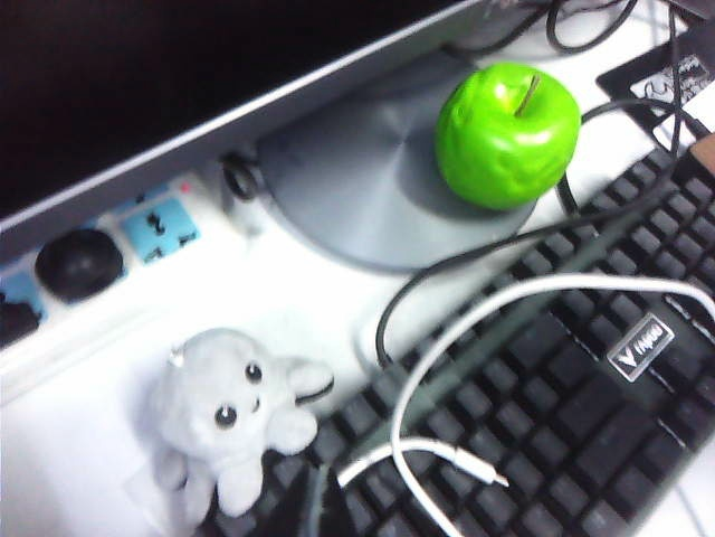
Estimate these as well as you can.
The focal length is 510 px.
you're the gripper. is the fluffy octopus at (230, 414) less than 7 cm from your fingertips?
Options: No | Yes

No

how much further forward from the gripper tips to the power strip at (160, 231)
Options: 19 cm | 42 cm

19 cm

Current distance from fingertips to the keyboard at (537, 414)?
Options: 9 cm | 18 cm

18 cm

State whether the power strip at (160, 231) appears left or right of the gripper.
Options: left | right

left

